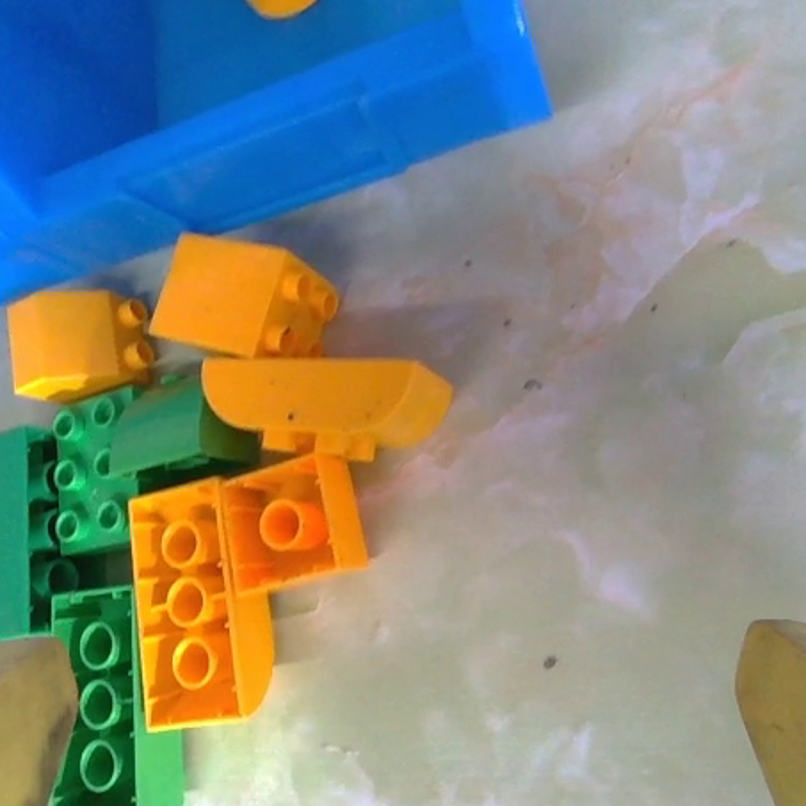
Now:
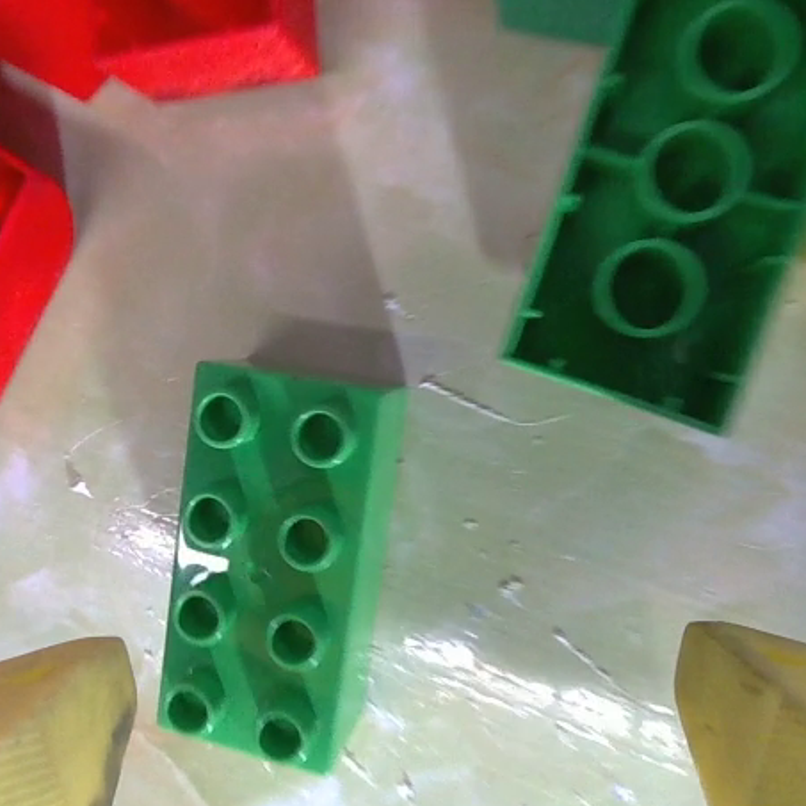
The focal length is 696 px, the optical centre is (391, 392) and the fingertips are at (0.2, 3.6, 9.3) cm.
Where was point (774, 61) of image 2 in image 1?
[112, 645]
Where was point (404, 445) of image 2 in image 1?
out of view
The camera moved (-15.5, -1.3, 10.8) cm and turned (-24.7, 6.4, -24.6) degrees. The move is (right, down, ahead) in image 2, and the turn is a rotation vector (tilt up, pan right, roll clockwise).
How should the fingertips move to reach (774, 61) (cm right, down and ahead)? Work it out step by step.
In image 1: (112, 645)
Lens distortion: small
Corrected for the turn = (112, 645) rotated by (24.7, -6.4, 24.6) degrees = (7, 189)
Parallax in x = 7 - 774 = -767 px
Pixels from centre = 7 - 391 = -384 px
Depth = (focal length × move right - pixels from centre × move ahead) / parallax = (696 × (-15.5) - (-384) × 10.8) / (-767) = (-10788 - (-4147.2)) / (-767) = -6640.8 / (-767) = 8.7 cm
Right of the camera ≈ 4.9 cm
Down from the camera ≈ -4.2 cm
Offset = (right, down, depth) - fingertips = (4.9, -4.2, 8.7) - (0.2, 3.6, 9.3) = (4.7, -7.8, -0.6) cm
Would closing now pinch that exact spot? no
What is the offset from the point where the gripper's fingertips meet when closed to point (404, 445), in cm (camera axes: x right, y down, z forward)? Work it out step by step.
In image 1: out of view, so can't triangulate
Depth ≈ 12.4 cm
Right of the camera = (x - centre x) × depth / focal length = (404 - 391) × 12.4 / 696 = 0.2 cm
Down from the camera = (y - centre y) × depth / focal length = (445 - 392) × 12.4 / 696 = 0.9 cm
Offset = (right, down, depth) - fingertips = (0.2, 0.9, 12.4) - (0.2, 3.6, 9.3) = (0.0, -2.7, 3.1) cm
Would closing now pinch that exact spot? no
